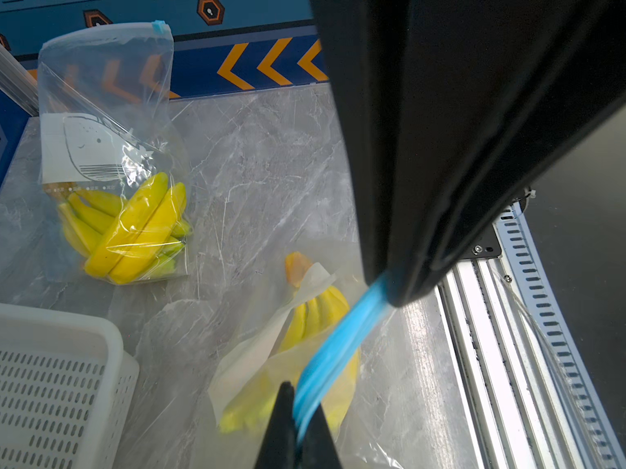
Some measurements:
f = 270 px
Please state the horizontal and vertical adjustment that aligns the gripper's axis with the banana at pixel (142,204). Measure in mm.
199 mm to the left / 33 mm down.

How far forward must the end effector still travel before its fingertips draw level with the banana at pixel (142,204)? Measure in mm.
270 mm.

